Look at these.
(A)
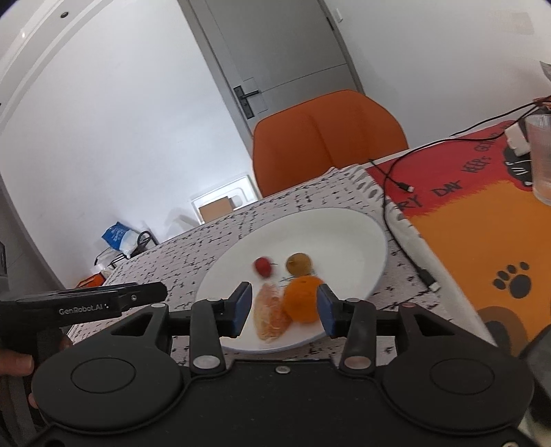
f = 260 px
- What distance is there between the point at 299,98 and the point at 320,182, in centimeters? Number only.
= 118.2
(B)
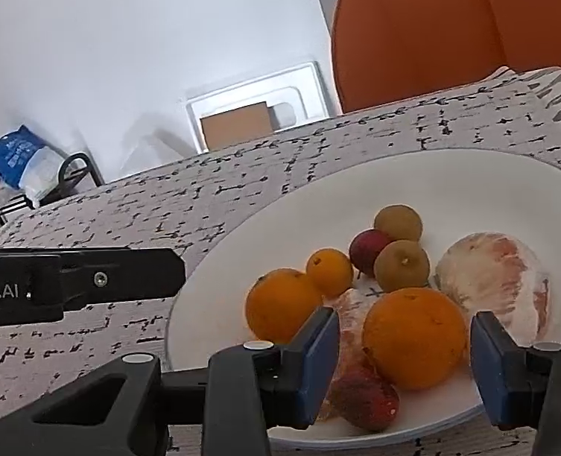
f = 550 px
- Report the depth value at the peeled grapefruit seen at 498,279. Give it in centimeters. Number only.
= 20.2
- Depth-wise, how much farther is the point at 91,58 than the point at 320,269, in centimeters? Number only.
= 148.6
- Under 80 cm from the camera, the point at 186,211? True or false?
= true
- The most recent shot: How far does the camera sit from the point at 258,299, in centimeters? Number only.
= 23.4
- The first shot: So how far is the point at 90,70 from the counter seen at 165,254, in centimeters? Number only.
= 183.0
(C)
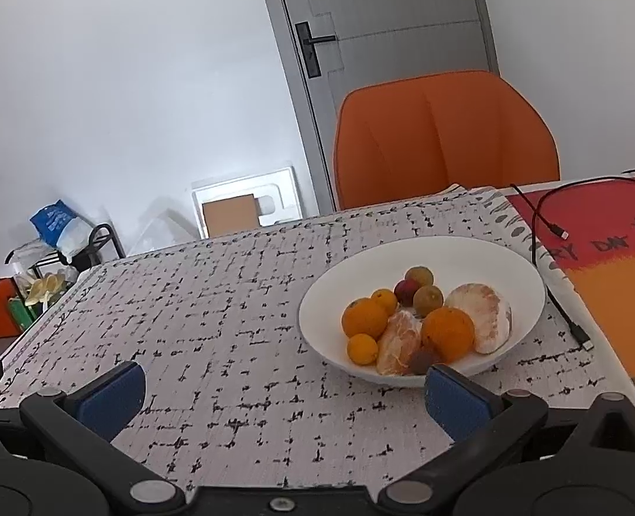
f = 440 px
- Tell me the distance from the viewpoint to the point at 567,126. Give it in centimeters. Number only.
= 111.8
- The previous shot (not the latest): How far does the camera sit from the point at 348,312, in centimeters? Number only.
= 22.0
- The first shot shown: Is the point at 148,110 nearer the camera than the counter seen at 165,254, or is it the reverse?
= counter seen at 165,254
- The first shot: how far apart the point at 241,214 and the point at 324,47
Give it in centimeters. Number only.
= 135.9
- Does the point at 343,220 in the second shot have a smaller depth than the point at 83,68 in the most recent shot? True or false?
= true
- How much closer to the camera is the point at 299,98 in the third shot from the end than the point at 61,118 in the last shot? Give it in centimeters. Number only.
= 23.9
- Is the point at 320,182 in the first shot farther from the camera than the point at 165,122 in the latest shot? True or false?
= false
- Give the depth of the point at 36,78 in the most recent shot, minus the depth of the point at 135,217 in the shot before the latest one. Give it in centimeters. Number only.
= 111.2
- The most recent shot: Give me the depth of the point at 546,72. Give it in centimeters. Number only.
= 113.6
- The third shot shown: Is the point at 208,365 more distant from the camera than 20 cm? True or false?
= true
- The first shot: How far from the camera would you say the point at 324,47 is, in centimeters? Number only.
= 126.7
